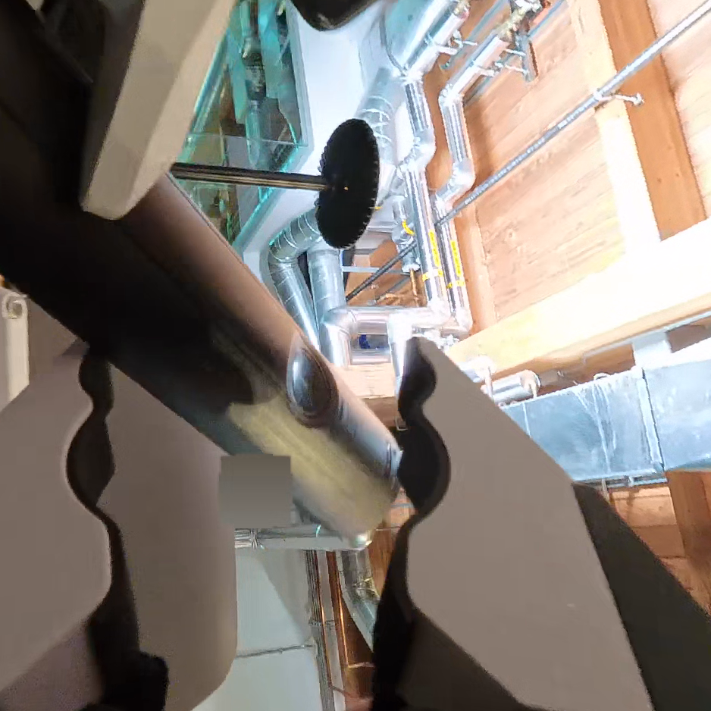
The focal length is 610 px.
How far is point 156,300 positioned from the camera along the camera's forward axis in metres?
0.108

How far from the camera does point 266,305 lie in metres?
0.126

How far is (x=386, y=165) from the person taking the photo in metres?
3.439

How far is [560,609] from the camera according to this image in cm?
7.5

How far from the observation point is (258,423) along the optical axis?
0.128 m

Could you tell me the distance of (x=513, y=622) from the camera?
7.2 cm

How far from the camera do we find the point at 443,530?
8.3 centimetres

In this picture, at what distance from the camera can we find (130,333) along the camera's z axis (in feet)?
0.359

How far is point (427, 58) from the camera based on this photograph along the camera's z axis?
10.910ft
